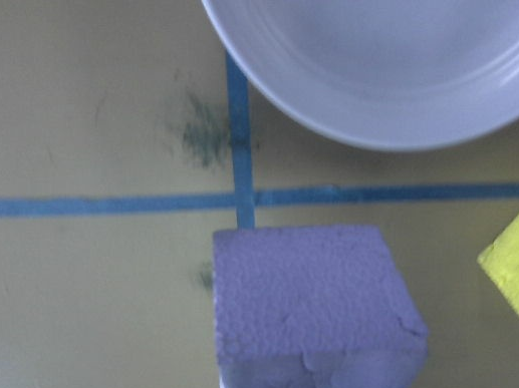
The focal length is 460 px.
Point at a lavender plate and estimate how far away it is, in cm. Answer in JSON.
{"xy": [399, 60], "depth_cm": 22.3}
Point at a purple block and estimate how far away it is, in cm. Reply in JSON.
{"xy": [317, 322], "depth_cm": 12.7}
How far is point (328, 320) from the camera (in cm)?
12.8
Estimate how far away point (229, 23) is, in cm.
19.6
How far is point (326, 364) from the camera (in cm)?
12.3
